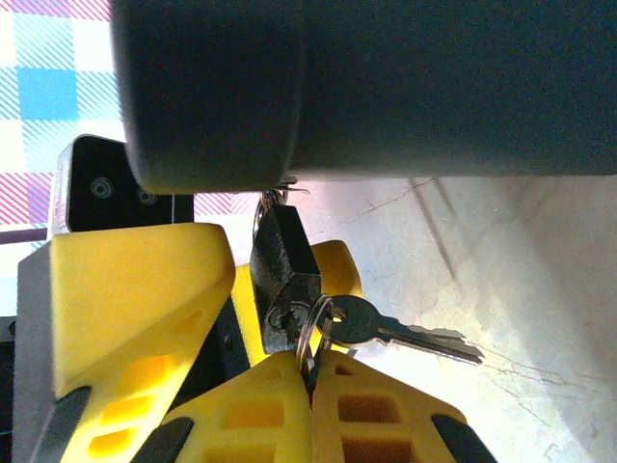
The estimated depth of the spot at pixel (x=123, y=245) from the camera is 7.6 cm.
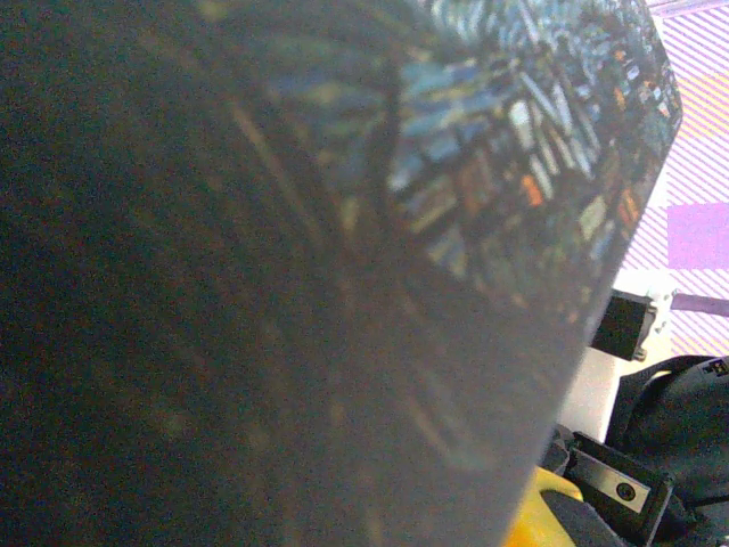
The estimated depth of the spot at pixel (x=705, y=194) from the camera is 58.3 cm.
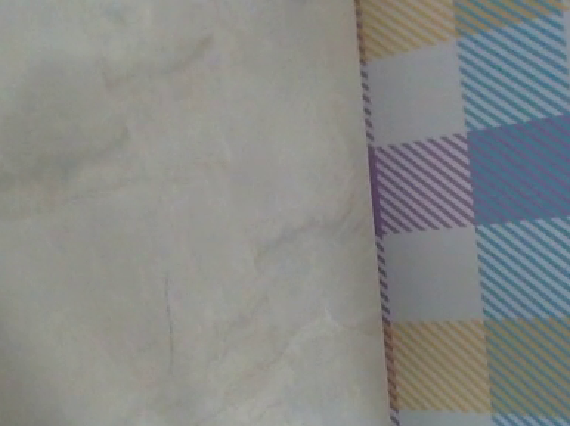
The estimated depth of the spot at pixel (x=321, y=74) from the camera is 45.7 cm.
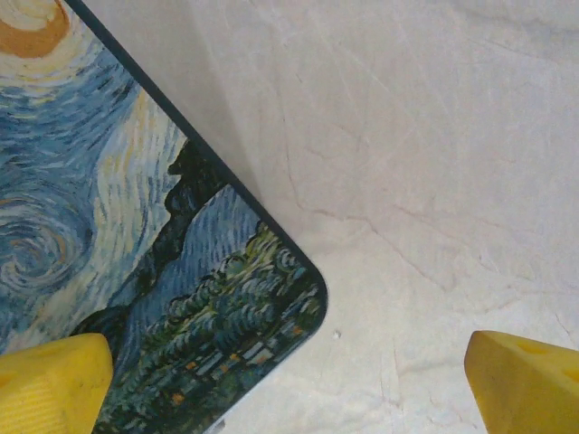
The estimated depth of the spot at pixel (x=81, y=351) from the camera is 8.1 cm.
